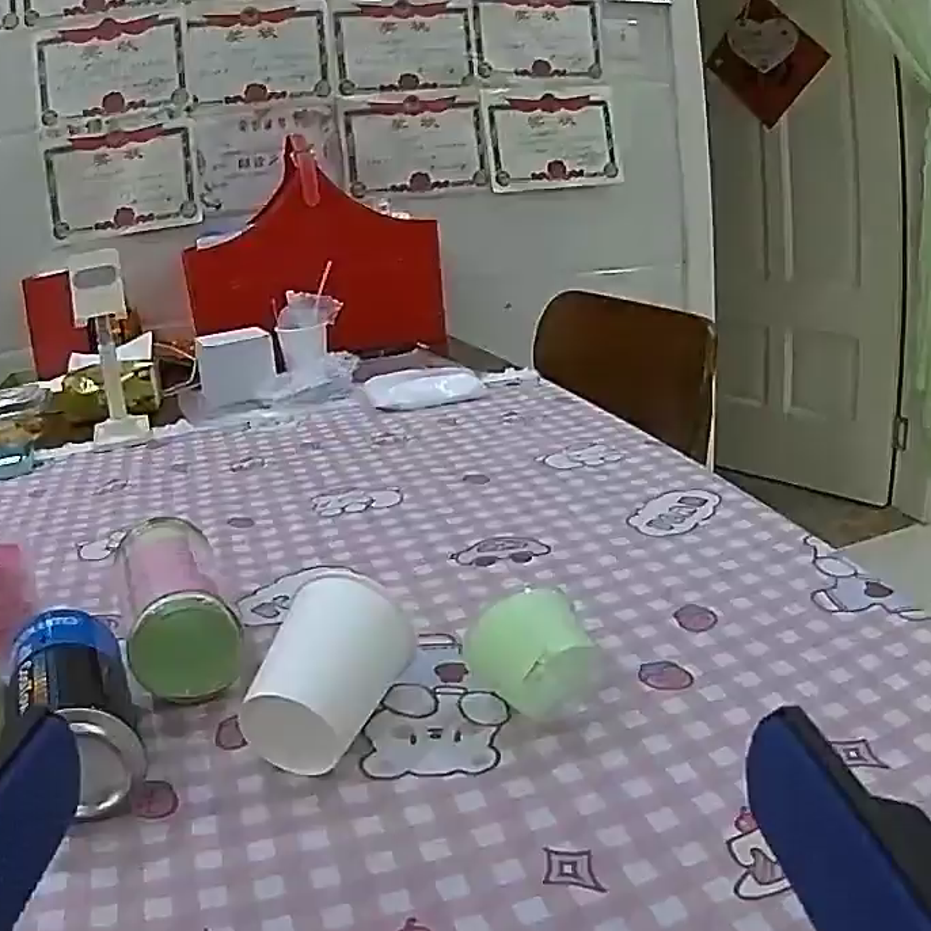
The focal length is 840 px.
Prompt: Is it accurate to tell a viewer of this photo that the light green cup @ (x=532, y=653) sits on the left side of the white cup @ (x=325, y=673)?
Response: No

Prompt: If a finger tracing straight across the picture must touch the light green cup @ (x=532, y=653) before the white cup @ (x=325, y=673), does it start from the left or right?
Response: Right

